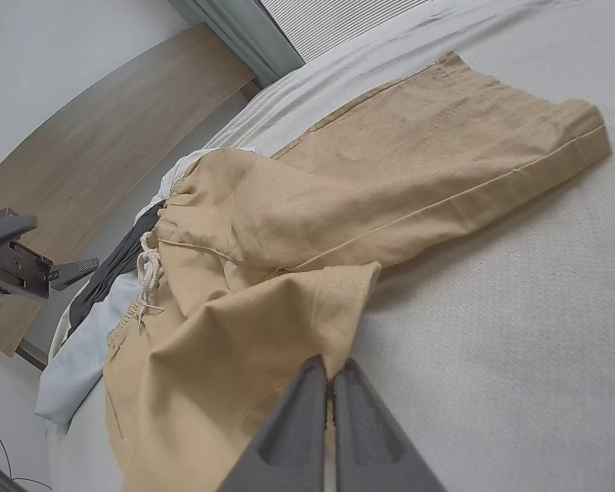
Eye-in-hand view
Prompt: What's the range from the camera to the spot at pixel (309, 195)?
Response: 15.9 centimeters.

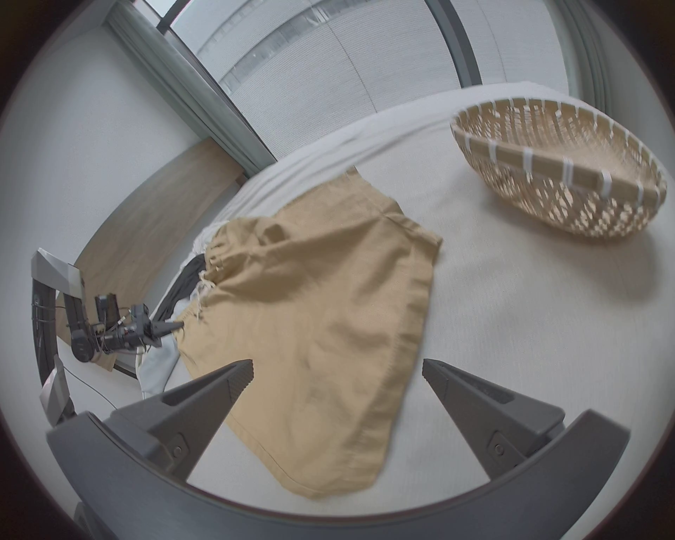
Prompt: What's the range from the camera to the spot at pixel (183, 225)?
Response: 82.1 centimeters.

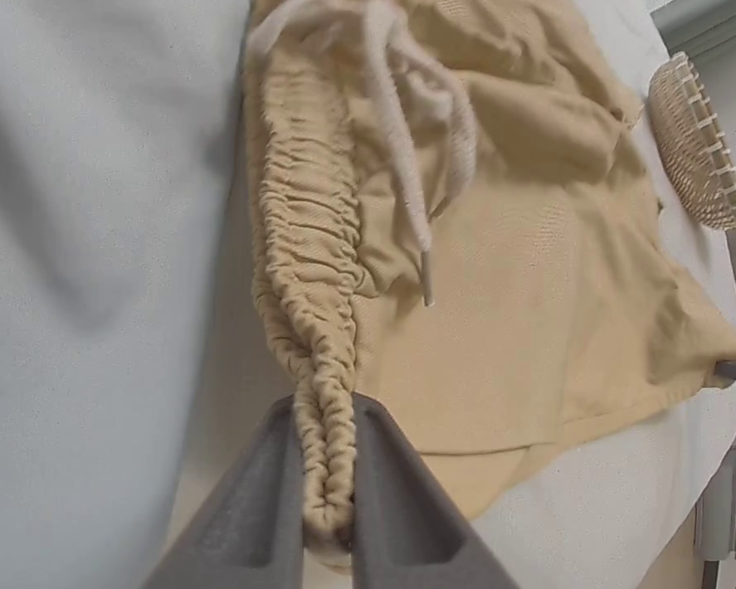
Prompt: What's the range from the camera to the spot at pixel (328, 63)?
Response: 11.8 centimeters.

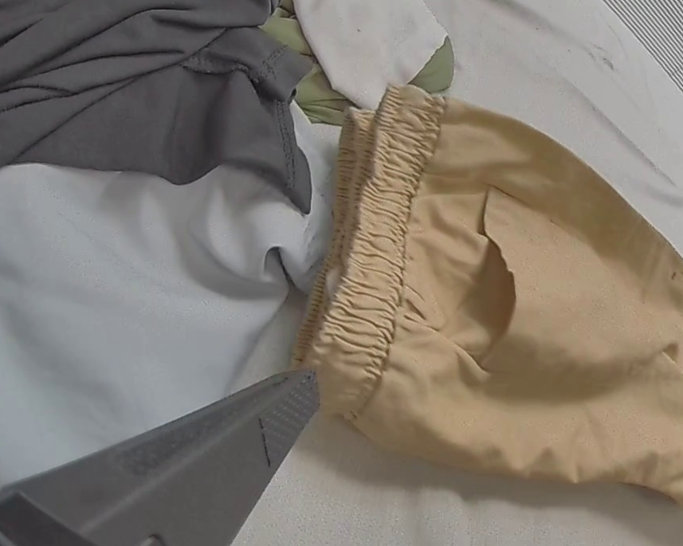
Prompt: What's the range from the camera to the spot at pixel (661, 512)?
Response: 25.0 centimeters.

